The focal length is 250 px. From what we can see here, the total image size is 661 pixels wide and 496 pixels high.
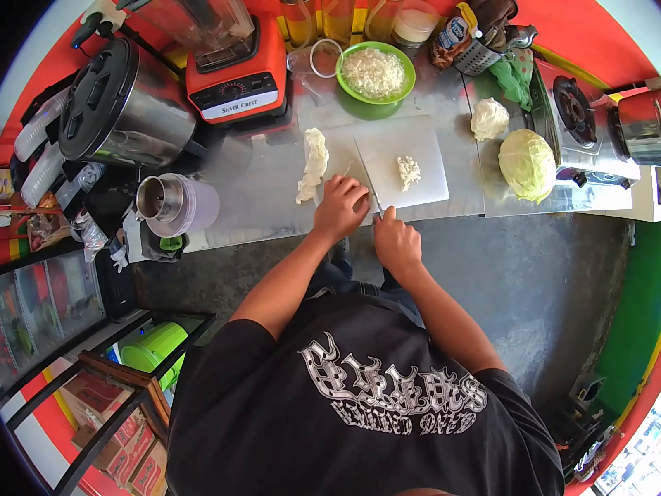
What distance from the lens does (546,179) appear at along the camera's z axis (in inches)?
16.21

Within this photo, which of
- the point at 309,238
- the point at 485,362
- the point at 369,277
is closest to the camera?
the point at 485,362

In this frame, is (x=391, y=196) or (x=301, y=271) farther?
(x=391, y=196)

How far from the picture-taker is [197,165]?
0.548 metres

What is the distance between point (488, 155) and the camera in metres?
0.543

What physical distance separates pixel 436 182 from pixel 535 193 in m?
0.247

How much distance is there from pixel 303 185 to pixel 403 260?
0.855 feet

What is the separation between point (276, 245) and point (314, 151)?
911 mm

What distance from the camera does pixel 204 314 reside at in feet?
4.834

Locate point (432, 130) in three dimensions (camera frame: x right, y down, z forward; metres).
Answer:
(0.232, -0.277, 0.513)

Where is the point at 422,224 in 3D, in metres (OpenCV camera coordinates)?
(0.507, -0.131, 1.340)

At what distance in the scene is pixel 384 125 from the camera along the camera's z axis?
0.510 meters

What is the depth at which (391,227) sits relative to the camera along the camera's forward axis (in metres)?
0.474

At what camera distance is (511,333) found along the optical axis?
4.630ft

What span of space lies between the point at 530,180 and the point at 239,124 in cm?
68.8

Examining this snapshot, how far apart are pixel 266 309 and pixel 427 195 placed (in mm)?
412

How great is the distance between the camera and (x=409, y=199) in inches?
21.01

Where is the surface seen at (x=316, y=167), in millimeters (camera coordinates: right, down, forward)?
(-32, -171, 523)

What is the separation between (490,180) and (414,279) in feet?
1.271

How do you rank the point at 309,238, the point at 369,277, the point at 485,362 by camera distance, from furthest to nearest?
the point at 369,277, the point at 309,238, the point at 485,362

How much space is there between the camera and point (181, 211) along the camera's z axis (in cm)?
41.2

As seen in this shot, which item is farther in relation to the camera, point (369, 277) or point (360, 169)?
point (369, 277)
